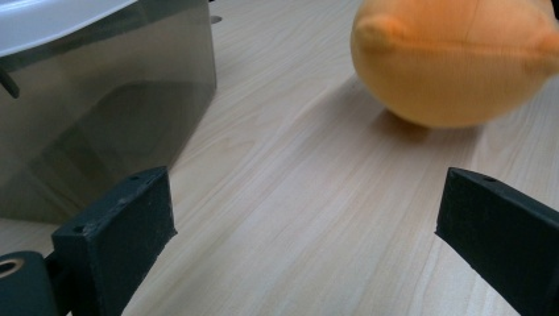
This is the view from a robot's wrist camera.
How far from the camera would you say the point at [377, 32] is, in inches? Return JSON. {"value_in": 6.6}
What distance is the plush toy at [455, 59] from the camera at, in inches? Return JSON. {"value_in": 6.3}
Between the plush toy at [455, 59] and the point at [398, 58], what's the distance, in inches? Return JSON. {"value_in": 1.2}
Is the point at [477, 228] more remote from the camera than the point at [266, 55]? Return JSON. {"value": false}
